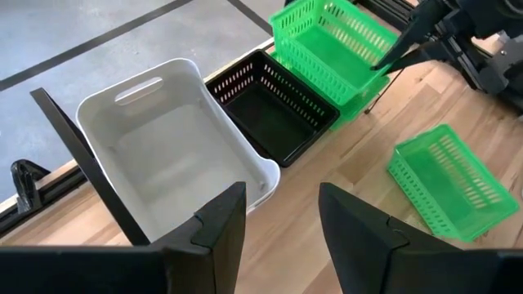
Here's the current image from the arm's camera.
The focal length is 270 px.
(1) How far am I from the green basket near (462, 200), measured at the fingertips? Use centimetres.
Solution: I estimate 44.2 centimetres.
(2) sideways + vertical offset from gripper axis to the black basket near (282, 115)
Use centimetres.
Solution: The sideways and vertical offset from the gripper's axis to the black basket near (282, 115) is 2.1 centimetres to the right and 4.5 centimetres down.
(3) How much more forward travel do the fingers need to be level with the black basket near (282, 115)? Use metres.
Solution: That'd be 0.348 metres.
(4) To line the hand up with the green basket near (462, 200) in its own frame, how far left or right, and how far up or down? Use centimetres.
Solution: Go 30.7 centimetres to the right and 16.5 centimetres down.
